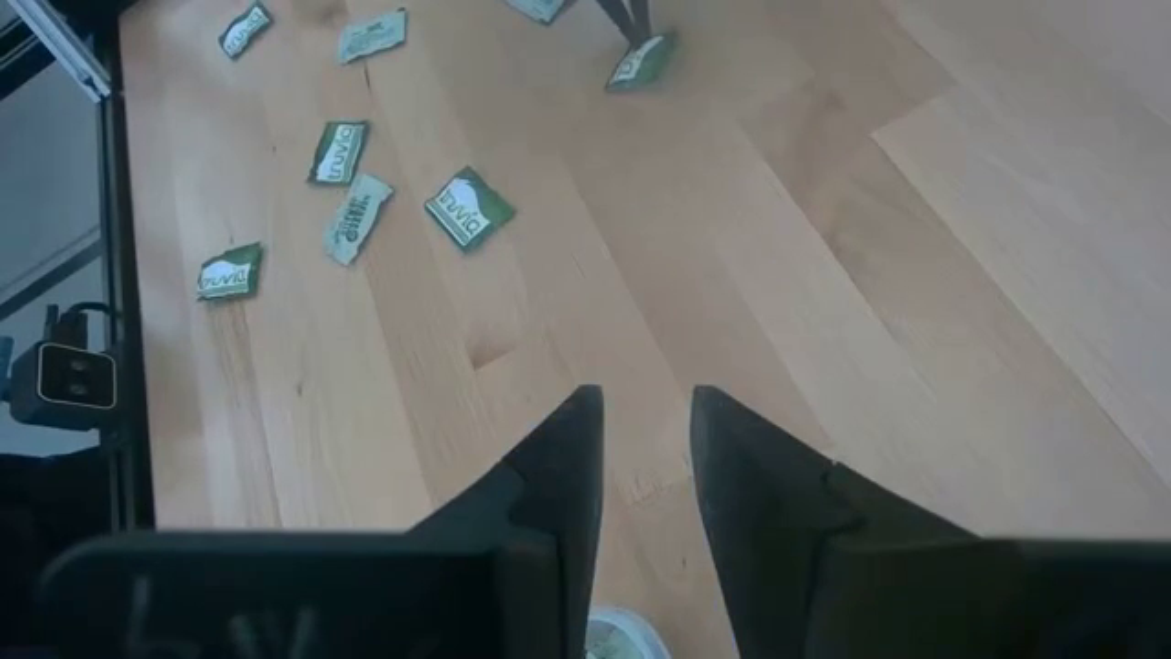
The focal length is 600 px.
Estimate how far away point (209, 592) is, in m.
0.035
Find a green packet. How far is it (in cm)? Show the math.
Pixel: (469, 209)
Edge pixels: (446, 229), (491, 189)
Span in pixels = sqrt((491 - 446)**2 + (229 - 189)**2) = 60 px
Real span ~ 3.6 cm
Distance from the camera = focal length * real span / span in pixels = 600 * 3.6 / 60 = 36.0 cm
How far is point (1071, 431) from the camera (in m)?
0.224
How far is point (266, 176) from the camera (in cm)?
43.3
